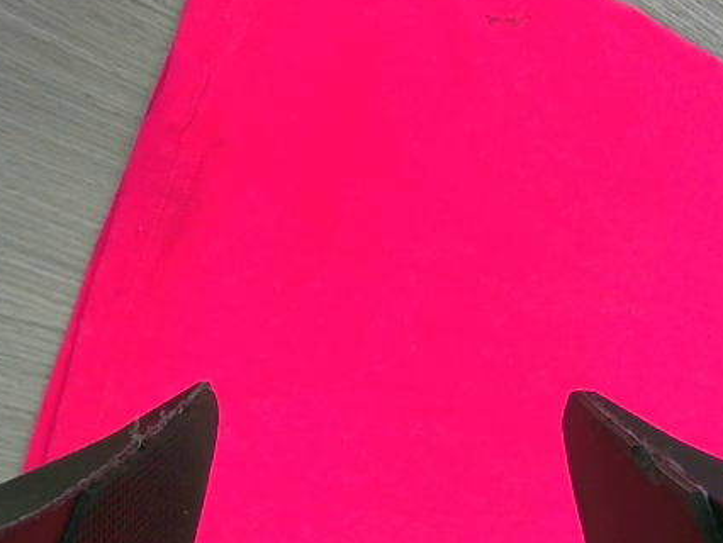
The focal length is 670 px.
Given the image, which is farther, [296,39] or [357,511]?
[357,511]

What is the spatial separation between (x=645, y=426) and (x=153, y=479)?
83 millimetres

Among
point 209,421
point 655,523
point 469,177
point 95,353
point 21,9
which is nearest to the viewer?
point 655,523

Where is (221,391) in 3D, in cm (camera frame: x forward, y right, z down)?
(27.3, -5.7, 4.9)

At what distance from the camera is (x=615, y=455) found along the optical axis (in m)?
0.11

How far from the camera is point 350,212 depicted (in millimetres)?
272

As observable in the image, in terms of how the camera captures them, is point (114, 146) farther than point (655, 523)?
Yes

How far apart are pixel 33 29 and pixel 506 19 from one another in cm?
17.4

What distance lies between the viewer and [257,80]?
0.26 m

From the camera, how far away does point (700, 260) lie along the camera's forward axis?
1.039 feet

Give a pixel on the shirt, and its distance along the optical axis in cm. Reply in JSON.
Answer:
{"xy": [511, 246], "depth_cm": 29.2}

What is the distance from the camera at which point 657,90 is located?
0.968 feet

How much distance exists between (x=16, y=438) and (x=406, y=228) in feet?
0.56

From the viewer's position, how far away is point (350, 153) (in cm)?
26.8

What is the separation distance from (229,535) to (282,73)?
19.1 centimetres

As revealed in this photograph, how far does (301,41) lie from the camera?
25.7 centimetres

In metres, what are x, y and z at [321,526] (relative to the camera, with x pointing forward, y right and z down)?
(0.294, -0.018, 0.115)

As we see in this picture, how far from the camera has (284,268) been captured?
0.27 m
